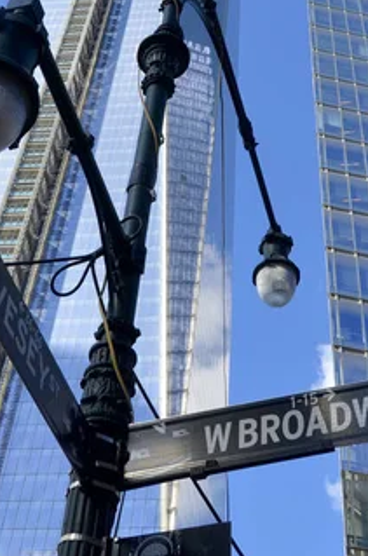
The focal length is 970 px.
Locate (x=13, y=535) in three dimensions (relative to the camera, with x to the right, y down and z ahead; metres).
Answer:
(-12.74, 19.15, 74.94)

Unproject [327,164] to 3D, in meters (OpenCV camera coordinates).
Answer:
(6.40, -5.06, 42.85)

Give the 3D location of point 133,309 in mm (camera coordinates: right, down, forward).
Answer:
(-284, 173, 5489)

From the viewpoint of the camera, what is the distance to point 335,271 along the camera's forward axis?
38.3 meters

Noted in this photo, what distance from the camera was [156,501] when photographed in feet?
255

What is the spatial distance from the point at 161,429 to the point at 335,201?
36.4 metres

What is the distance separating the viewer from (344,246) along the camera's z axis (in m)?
39.2

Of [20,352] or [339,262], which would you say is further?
[339,262]

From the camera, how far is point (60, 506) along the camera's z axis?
76.4 metres

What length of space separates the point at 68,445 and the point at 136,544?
2.06ft

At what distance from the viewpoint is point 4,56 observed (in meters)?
4.59

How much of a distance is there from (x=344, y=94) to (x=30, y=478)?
149ft

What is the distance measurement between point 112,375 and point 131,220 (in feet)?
3.47

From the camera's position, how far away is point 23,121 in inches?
184

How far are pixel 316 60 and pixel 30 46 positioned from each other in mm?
45098

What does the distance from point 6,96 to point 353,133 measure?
1631 inches

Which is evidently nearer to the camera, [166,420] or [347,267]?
[166,420]

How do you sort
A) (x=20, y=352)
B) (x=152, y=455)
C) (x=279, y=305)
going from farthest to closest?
1. (x=279, y=305)
2. (x=152, y=455)
3. (x=20, y=352)

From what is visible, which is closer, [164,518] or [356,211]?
[356,211]

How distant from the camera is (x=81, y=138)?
5397 mm

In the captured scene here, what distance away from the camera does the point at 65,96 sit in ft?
16.9

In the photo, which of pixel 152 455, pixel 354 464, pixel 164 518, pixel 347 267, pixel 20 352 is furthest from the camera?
pixel 164 518

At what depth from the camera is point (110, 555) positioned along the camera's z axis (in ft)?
15.9
